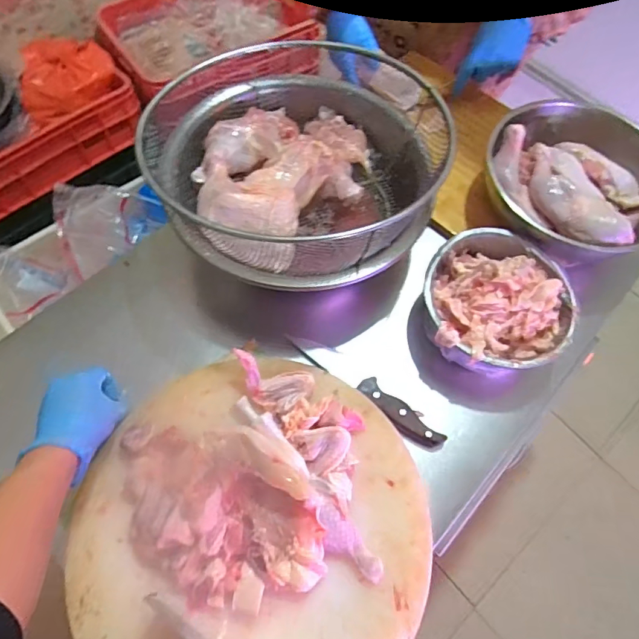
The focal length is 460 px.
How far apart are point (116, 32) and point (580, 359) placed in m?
1.70

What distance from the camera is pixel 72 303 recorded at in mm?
666

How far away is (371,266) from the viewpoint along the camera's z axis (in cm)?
61.3

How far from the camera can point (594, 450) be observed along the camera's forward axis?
1503 millimetres

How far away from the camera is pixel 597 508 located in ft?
4.97

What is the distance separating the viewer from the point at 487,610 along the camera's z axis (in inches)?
64.19

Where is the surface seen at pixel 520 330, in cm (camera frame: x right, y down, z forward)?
(26.3, 1.4, 60.1)

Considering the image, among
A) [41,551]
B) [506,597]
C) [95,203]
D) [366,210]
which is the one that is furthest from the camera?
[506,597]

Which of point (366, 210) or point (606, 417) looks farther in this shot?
point (606, 417)

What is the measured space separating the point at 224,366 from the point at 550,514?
1.50m

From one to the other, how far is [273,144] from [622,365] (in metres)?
1.38

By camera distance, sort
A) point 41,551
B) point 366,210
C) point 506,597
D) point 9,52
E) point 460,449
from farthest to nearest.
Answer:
point 506,597, point 9,52, point 366,210, point 460,449, point 41,551

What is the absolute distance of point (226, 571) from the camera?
1.609 ft

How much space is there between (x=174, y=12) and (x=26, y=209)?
83.1 cm

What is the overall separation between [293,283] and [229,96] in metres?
0.34

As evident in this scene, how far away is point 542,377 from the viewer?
648 millimetres

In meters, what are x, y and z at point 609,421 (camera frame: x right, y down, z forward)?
(0.917, 0.322, 1.458)

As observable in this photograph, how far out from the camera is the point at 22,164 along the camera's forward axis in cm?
126.2

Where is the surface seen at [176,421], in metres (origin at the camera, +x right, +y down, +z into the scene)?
(-0.178, 0.127, 0.574)

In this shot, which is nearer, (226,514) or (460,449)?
(226,514)

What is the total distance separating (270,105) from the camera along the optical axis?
737 millimetres

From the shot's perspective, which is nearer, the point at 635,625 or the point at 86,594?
the point at 86,594

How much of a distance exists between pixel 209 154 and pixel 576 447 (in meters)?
1.52
